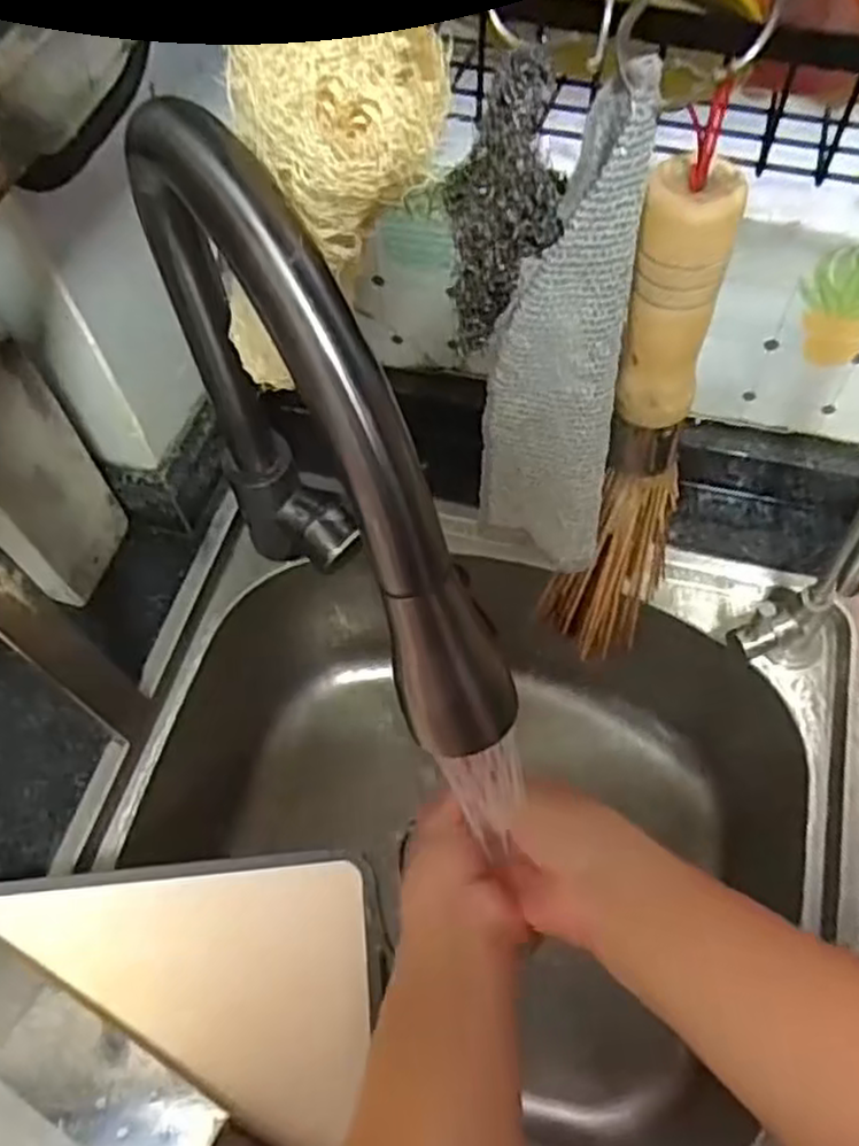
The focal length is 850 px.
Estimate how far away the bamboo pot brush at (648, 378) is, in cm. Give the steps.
Edges: (715, 160), (587, 657)
Actual span across the line of sight ≈ 20.3 cm
Apparent span = √((715 - 587)² + (657 - 160)²) = 513 px
Depth = focal length × actual span / apparent span = 850 × 20.3 / 513 = 33.6 cm
